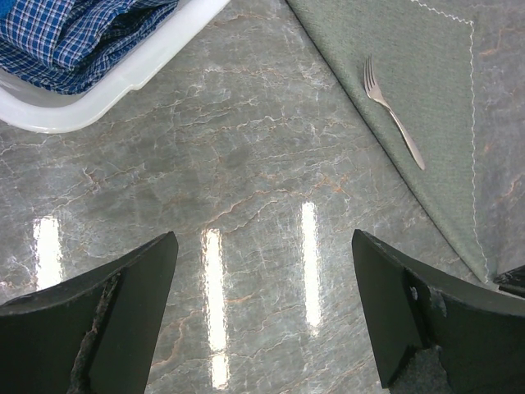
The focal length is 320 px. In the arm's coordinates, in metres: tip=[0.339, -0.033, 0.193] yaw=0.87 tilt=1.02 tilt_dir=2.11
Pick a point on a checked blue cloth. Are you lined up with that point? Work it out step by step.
Checked blue cloth: pixel (59, 44)
Where the gripper would land if it went straight down: (178, 228)
Offset right in the image ~ -0.094 m
Offset up in the image ~ 0.121 m
Image right, in the arm's axes = (cos(yaw), sin(yaw)) = (cos(0.87), sin(0.87)) = (0.645, 0.764)
Image up, in the arm's axes = (-sin(yaw), cos(yaw)) = (-0.764, 0.645)
Move = offset right * image right + offset up * image up = -0.094 * (0.645, 0.764) + 0.121 * (-0.764, 0.645) = (-0.153, 0.006) m
New position = tip + move = (0.339, -0.033) + (-0.153, 0.006) = (0.186, -0.027) m
Distance to move = sqrt((-0.153)**2 + 0.006**2) = 0.153 m
Lined up (within 0.02 m)? 0.153 >= 0.02, so no
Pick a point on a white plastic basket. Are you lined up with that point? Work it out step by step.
White plastic basket: pixel (31, 108)
Where the gripper would land if it went straight down: (178, 228)
Offset right in the image ~ -0.103 m
Offset up in the image ~ 0.070 m
Image right, in the arm's axes = (cos(yaw), sin(yaw)) = (cos(0.87), sin(0.87)) = (0.645, 0.764)
Image up, in the arm's axes = (-sin(yaw), cos(yaw)) = (-0.764, 0.645)
Move = offset right * image right + offset up * image up = -0.103 * (0.645, 0.764) + 0.070 * (-0.764, 0.645) = (-0.120, -0.034) m
New position = tip + move = (0.339, -0.033) + (-0.120, -0.034) = (0.219, -0.067) m
Distance to move = sqrt((-0.120)**2 + (-0.034)**2) = 0.125 m
Lined up (within 0.02 m)? 0.125 >= 0.02, so no
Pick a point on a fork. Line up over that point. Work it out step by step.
Fork: pixel (372, 89)
Where the gripper would land if it went straight down: (178, 228)
Offset right in the image ~ 0.257 m
Offset up in the image ~ 0.182 m
Image right, in the arm's axes = (cos(yaw), sin(yaw)) = (cos(0.87), sin(0.87)) = (0.645, 0.764)
Image up, in the arm's axes = (-sin(yaw), cos(yaw)) = (-0.764, 0.645)
Move = offset right * image right + offset up * image up = 0.257 * (0.645, 0.764) + 0.182 * (-0.764, 0.645) = (0.027, 0.314) m
New position = tip + move = (0.339, -0.033) + (0.027, 0.314) = (0.366, 0.281) m
Distance to move = sqrt(0.027**2 + 0.314**2) = 0.315 m
Already lined up (within 0.02 m)? 0.315 >= 0.02, so no
